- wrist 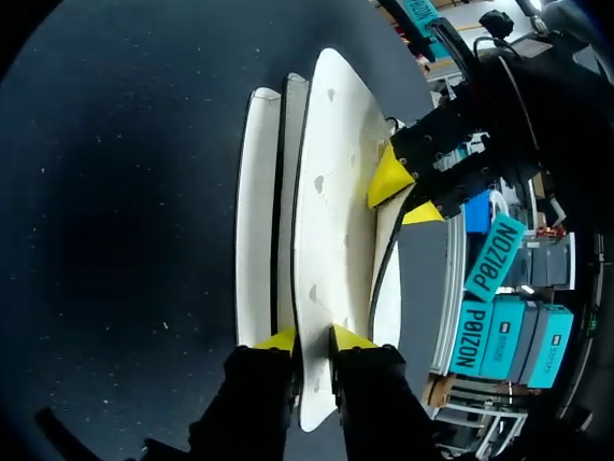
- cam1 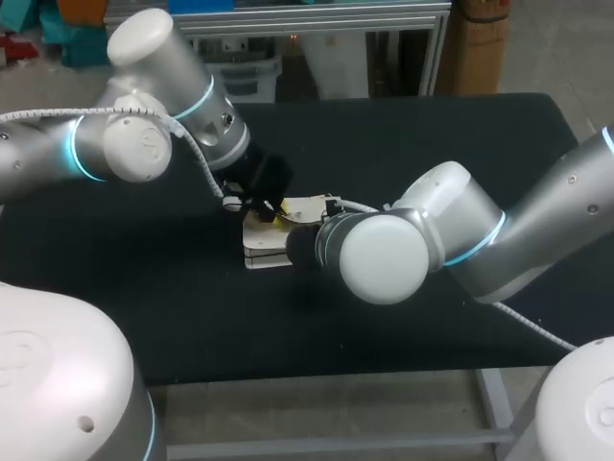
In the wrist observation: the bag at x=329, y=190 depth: 112mm
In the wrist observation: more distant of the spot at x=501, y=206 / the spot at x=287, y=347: the spot at x=501, y=206
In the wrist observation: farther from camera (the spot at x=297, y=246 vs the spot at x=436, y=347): the spot at x=436, y=347
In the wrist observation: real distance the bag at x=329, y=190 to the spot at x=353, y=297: 63mm
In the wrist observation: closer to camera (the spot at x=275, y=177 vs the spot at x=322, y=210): the spot at x=322, y=210
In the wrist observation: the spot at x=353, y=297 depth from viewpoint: 126mm
